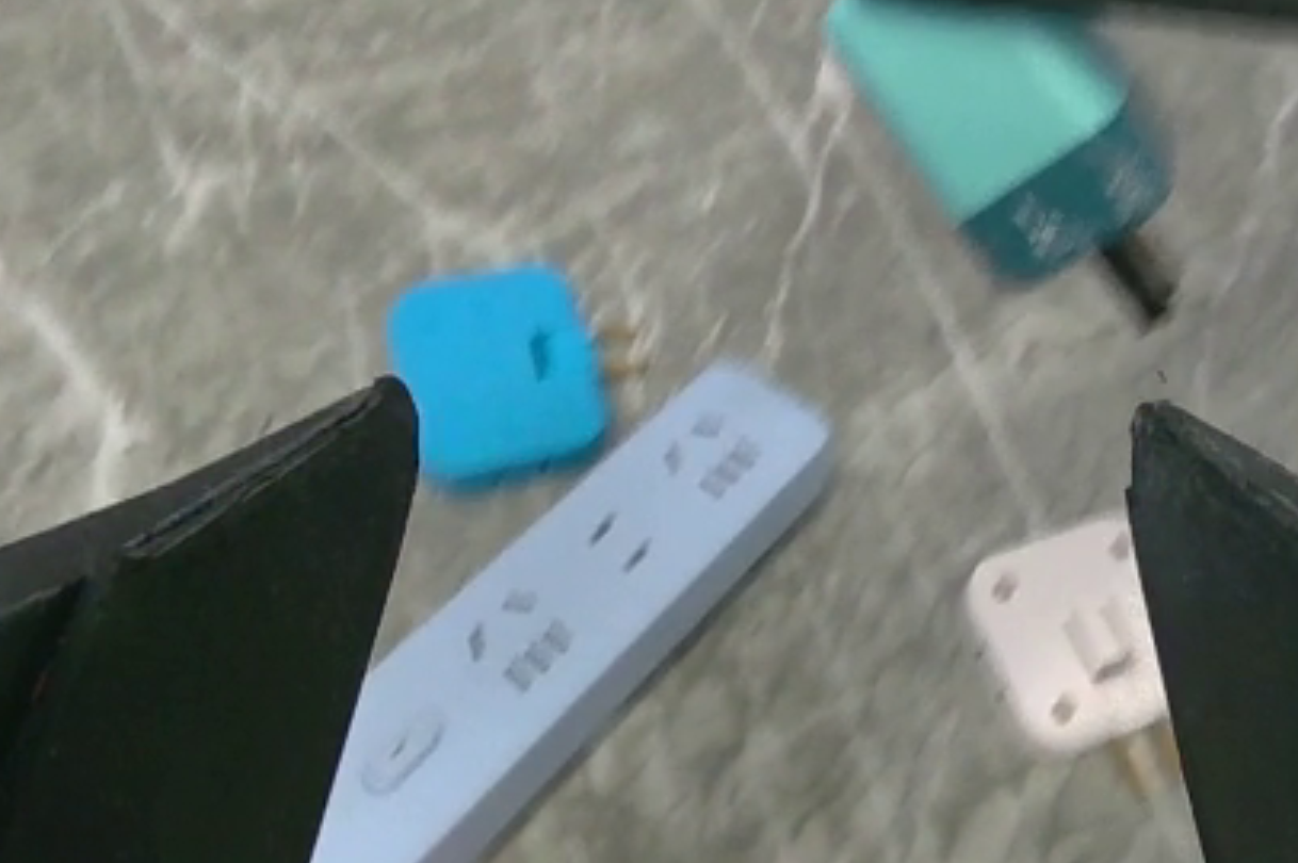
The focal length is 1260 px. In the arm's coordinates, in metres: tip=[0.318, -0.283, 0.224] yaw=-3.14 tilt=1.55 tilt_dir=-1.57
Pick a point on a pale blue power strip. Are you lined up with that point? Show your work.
Pale blue power strip: pixel (490, 698)
Where the gripper would land, going straight down: (640, 850)
Gap right in the picture: about -0.040 m
Gap up in the picture: about 0.024 m
Picture right, in the arm's axes = (cos(yaw), sin(yaw)) = (cos(-3.14), sin(-3.14)) = (-1.000, -0.002)
Picture up, in the arm's axes = (-sin(yaw), cos(yaw)) = (0.002, -1.000)
Move = gap right * picture right + gap up * picture up = -0.040 * (-1.000, -0.002) + 0.024 * (0.002, -1.000) = (0.040, -0.024) m
New position = tip + move = (0.318, -0.283) + (0.040, -0.024) = (0.358, -0.307) m
Distance to move = sqrt(0.040^2 + (-0.024)^2) = 0.047 m
Lined up (within 0.02 m)? 0.047 >= 0.02, so no
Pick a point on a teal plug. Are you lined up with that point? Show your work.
Teal plug: pixel (1008, 107)
Where the gripper would land, going straight down: (640, 850)
Gap right in the picture: about 0.023 m
Gap up in the picture: about 0.031 m
Picture right, in the arm's axes = (cos(yaw), sin(yaw)) = (cos(-3.14), sin(-3.14)) = (-1.000, -0.002)
Picture up, in the arm's axes = (-sin(yaw), cos(yaw)) = (0.002, -1.000)
Move = gap right * picture right + gap up * picture up = 0.023 * (-1.000, -0.002) + 0.031 * (0.002, -1.000) = (-0.023, -0.031) m
New position = tip + move = (0.318, -0.283) + (-0.023, -0.031) = (0.295, -0.314) m
Distance to move = sqrt((-0.023)^2 + (-0.031)^2) = 0.039 m
Lined up (within 0.02 m)? 0.039 >= 0.02, so no
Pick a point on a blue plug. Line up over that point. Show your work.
Blue plug: pixel (490, 349)
Where the gripper would land, going straight down: (640, 850)
Gap right in the picture: about -0.058 m
Gap up in the picture: about 0.128 m
Picture right, in the arm's axes = (cos(yaw), sin(yaw)) = (cos(-3.14), sin(-3.14)) = (-1.000, -0.002)
Picture up, in the arm's axes = (-sin(yaw), cos(yaw)) = (0.002, -1.000)
Move = gap right * picture right + gap up * picture up = -0.058 * (-1.000, -0.002) + 0.128 * (0.002, -1.000) = (0.058, -0.128) m
New position = tip + move = (0.318, -0.283) + (0.058, -0.128) = (0.376, -0.411) m
Distance to move = sqrt(0.058^2 + (-0.128)^2) = 0.141 m
Lined up before the move (within 0.02 m)? 0.141 >= 0.02, so no
